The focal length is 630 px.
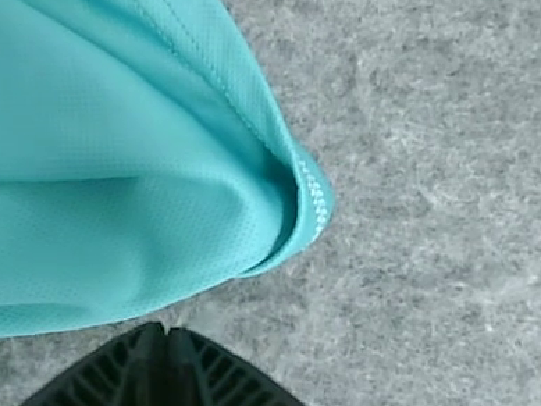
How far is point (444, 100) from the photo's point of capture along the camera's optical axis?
0.179m

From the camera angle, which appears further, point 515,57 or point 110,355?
point 515,57

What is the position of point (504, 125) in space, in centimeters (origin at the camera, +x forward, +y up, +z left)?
(17.9, 2.1, -6.4)

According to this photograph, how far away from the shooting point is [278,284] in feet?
0.582

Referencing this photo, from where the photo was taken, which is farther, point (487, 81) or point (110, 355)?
point (487, 81)

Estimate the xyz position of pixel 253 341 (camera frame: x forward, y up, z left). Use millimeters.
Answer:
(177, -39, 5)

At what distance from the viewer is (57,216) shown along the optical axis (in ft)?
0.480

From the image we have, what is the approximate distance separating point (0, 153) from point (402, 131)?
0.346 ft

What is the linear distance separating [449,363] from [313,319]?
0.039m

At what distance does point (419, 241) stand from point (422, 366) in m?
0.035

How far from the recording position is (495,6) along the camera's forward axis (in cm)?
18.1

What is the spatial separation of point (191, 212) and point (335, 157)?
0.168ft

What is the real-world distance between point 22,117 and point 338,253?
0.296 ft

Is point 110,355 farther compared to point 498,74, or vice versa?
point 498,74

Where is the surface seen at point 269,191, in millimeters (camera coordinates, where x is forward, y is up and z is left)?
(149, 3, 0)

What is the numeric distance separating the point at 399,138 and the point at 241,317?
2.62 inches

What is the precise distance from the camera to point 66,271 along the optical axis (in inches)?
5.65

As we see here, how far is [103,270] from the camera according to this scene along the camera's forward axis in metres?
0.144

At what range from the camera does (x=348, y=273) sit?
0.178m

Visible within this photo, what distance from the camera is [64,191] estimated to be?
0.485 ft

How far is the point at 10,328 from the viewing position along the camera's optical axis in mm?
146
